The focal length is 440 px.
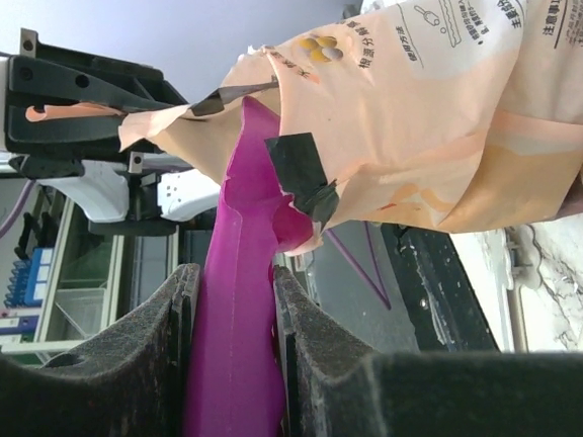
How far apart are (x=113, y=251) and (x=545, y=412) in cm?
247.9

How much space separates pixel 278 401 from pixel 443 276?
390mm

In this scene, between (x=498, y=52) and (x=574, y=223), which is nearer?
(x=498, y=52)

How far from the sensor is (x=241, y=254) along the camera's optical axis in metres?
0.130

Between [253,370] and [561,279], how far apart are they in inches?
10.94

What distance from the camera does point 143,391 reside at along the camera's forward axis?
6.6cm

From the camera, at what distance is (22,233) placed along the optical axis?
2452mm

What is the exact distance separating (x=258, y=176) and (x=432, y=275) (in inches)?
13.74

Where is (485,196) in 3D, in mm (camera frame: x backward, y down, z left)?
(-247, -12, -105)

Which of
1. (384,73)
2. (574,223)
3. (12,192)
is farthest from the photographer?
(12,192)

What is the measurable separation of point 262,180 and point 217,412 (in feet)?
0.309

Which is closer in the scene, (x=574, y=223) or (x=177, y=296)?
(x=177, y=296)

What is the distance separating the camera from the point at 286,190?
164 millimetres

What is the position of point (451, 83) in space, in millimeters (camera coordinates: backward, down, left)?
(-201, -60, -71)

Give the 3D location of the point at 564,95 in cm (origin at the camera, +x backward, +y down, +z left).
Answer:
(-22.3, -6.0, -13.2)

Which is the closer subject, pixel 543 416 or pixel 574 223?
pixel 543 416

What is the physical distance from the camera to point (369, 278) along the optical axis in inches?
25.25

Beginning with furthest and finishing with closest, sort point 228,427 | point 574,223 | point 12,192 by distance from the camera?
point 12,192 > point 574,223 > point 228,427

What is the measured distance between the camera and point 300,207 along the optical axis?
166 millimetres

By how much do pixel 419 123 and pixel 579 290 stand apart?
179 mm

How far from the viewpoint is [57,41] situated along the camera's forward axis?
65.4 cm

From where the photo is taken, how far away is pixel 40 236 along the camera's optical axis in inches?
97.69

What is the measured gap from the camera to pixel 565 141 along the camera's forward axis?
227mm
